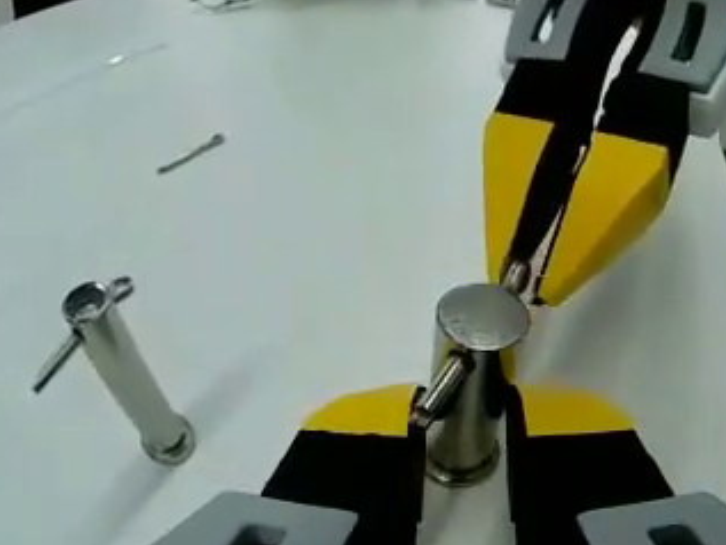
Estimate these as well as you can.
**Judging by depth only, is the spot at [253, 388] nearer to the viewer than the spot at [443, 468]?
(A) Yes (B) No**
(B) No

**Say how far the spot at [365, 108] is from the spot at [83, 143].
(A) 0.21 meters (B) 0.67 meters (C) 0.45 meters (D) 0.31 meters**
(A) 0.21 meters

**What's the distance to the spot at [83, 143] from the camera position?
(A) 1.05 meters (B) 0.56 meters (C) 0.30 meters**
(C) 0.30 meters

**Check whether the spot at [310, 207] lies at a greater depth than the spot at [266, 303].
(A) No (B) Yes**
(B) Yes

**depth from camera for the spot at [365, 108]
(A) 0.34 meters (B) 0.13 meters (C) 0.54 meters (D) 0.21 meters**
(A) 0.34 meters

**Tell me how far into the scene the spot at [424, 74] sits, measured from the camera.
(A) 1.34 meters (B) 0.40 meters (C) 0.73 meters**
(B) 0.40 meters

**How far apart are the spot at [266, 303] and the spot at [443, 468] in real space, point to point?
(A) 0.18 meters (B) 0.05 meters (C) 0.09 meters**
(C) 0.09 meters

